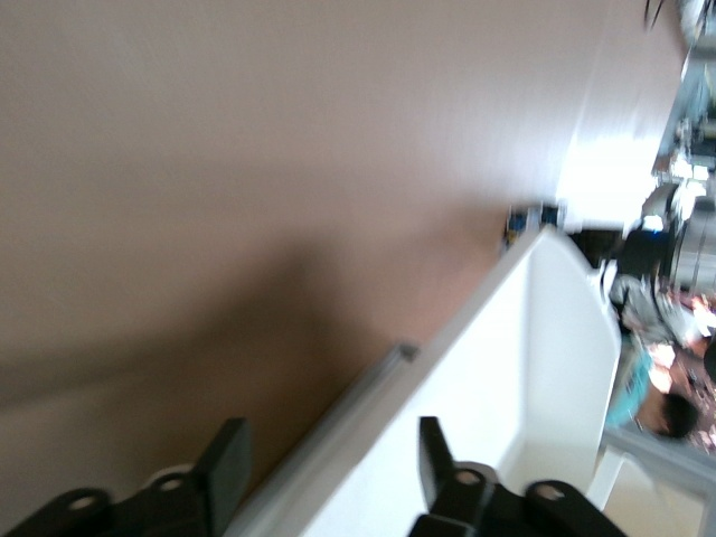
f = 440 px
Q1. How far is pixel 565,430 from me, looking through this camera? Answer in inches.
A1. 14.0

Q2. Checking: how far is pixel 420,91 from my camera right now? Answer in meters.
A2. 0.370

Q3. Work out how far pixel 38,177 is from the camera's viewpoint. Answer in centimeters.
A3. 19.1

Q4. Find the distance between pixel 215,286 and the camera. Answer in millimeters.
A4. 277

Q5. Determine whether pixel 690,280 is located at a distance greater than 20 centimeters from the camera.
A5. yes

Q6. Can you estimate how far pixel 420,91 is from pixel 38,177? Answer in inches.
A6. 11.3

